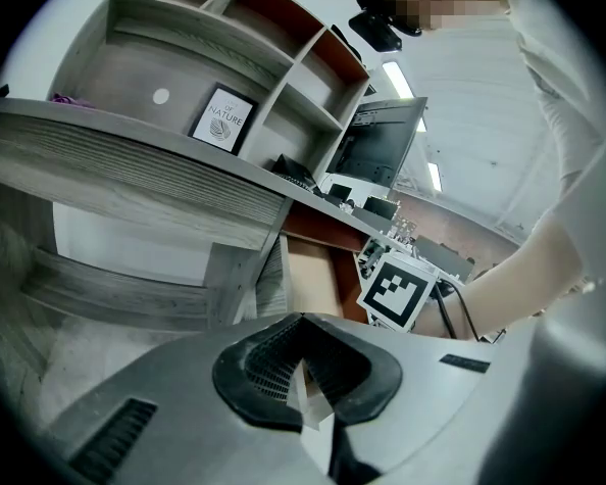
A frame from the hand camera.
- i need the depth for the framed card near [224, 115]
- approx. 33.8 cm
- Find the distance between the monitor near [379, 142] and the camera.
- approx. 81.8 cm
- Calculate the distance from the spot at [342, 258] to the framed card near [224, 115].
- approx. 51.9 cm
